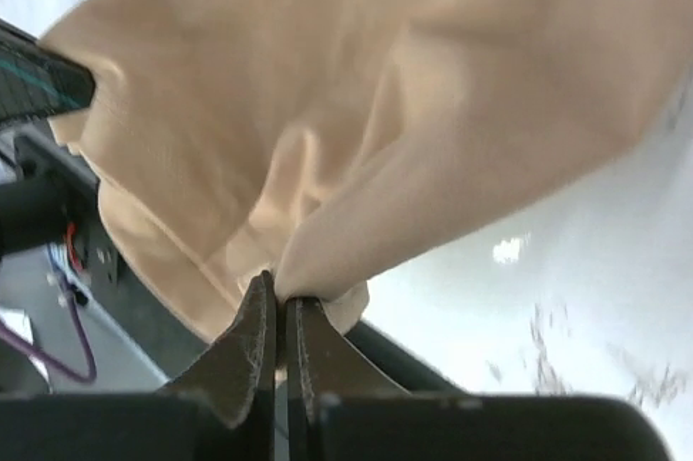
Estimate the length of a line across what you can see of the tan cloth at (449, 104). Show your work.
Actual size ≈ 18.2 cm
Edge pixels: (94, 104), (662, 104)
Size in pixels = 662 - 94 = 568 px
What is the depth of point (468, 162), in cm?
15.8
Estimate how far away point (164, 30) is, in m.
0.213
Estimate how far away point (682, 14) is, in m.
0.149
